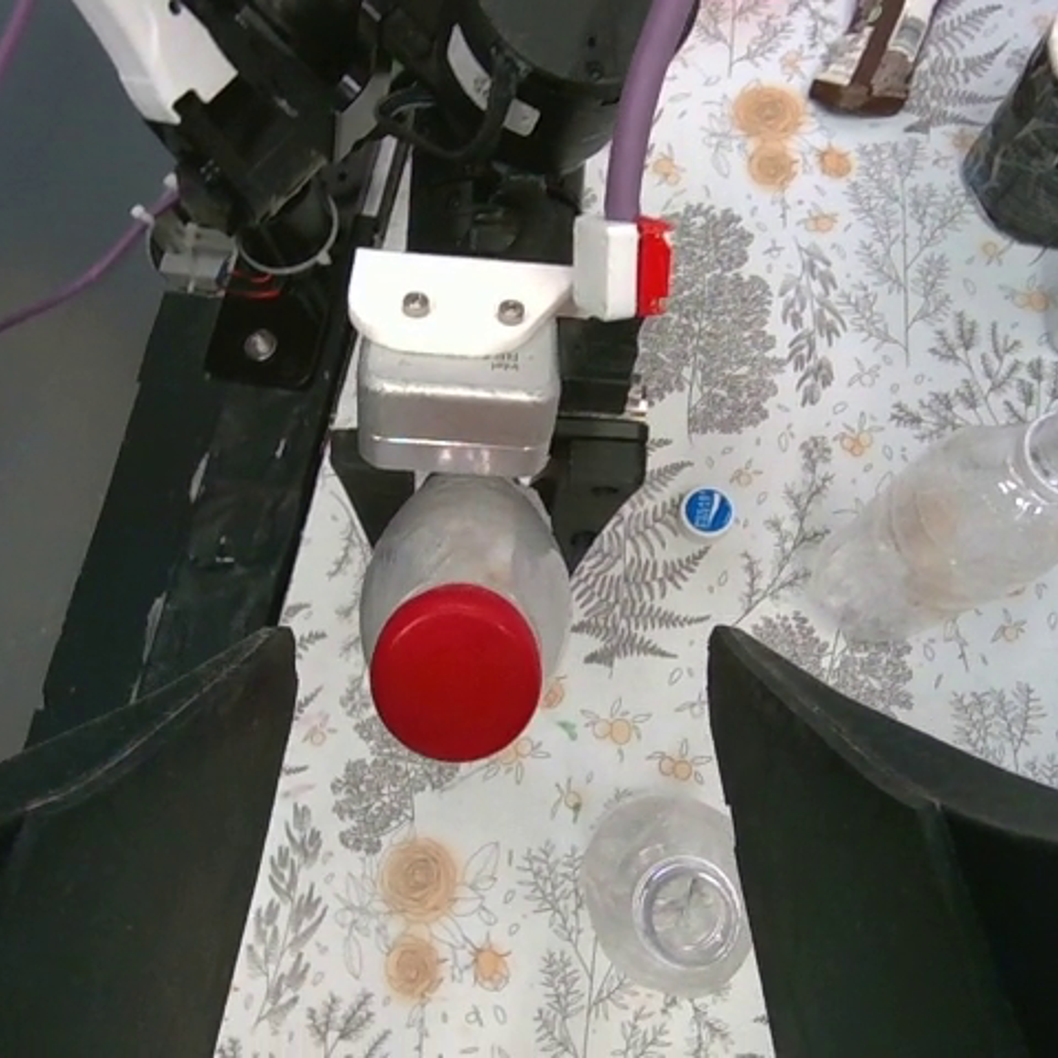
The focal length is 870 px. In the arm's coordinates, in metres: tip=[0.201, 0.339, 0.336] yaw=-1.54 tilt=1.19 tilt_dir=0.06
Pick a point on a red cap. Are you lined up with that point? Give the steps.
Red cap: at (455, 666)
Spot straight below the gripper: (502, 656)
Gap right in the image ~ -0.009 m
Gap up in the image ~ -0.002 m
Image right, in the arm's axes = (cos(yaw), sin(yaw)) = (cos(-1.54), sin(-1.54)) = (0.031, -1.000)
Image up, in the arm's axes = (-sin(yaw), cos(yaw)) = (1.000, 0.031)
Move = gap right * image right + gap up * image up = -0.009 * (0.031, -1.000) + (-0.002) * (1.000, 0.031) = (-0.002, 0.009) m
Target = tip + move = (0.201, 0.339) + (-0.002, 0.009) = (0.199, 0.348) m
Length of the move = sqrt((-0.002)**2 + 0.009**2) = 0.009 m
Lined up (within 0.02 m)? 0.009 < 0.02, so yes
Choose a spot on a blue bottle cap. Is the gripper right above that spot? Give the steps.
Blue bottle cap: at (706, 508)
Spot straight below the gripper: (502, 656)
Gap right in the image ~ 0.086 m
Gap up in the image ~ 0.133 m
Image right, in the arm's axes = (cos(yaw), sin(yaw)) = (cos(-1.54), sin(-1.54)) = (0.031, -1.000)
Image up, in the arm's axes = (-sin(yaw), cos(yaw)) = (1.000, 0.031)
Move = gap right * image right + gap up * image up = 0.086 * (0.031, -1.000) + 0.133 * (1.000, 0.031) = (0.136, -0.082) m
Target = tip + move = (0.201, 0.339) + (0.136, -0.082) = (0.337, 0.257) m
Length of the move = sqrt(0.136**2 + (-0.082)**2) = 0.159 m
Lined up (within 0.02 m)? 0.159 >= 0.02, so no
